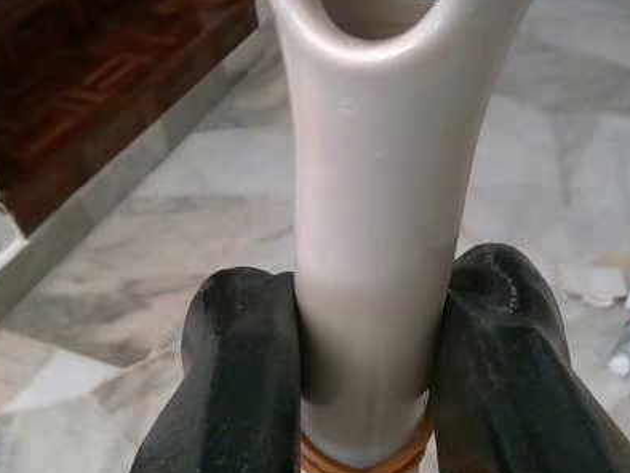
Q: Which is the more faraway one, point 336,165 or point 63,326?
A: Point 63,326
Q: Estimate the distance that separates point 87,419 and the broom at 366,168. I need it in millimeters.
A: Around 1031 millimeters
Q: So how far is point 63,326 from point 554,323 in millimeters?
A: Around 1165 millimeters
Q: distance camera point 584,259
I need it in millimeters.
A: Around 1136 millimeters
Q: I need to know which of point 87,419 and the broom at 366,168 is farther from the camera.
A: Point 87,419
